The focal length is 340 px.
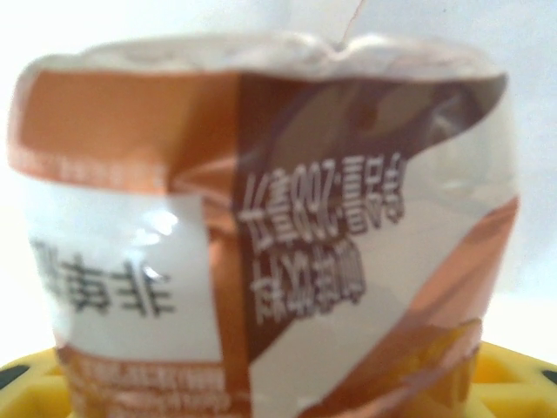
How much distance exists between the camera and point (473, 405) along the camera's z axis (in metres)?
0.053

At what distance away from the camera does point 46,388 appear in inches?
2.29

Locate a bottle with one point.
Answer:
(261, 235)

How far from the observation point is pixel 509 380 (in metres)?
0.060

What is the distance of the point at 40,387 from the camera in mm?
58

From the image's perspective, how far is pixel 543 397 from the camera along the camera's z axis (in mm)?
55

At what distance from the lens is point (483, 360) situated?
70 millimetres
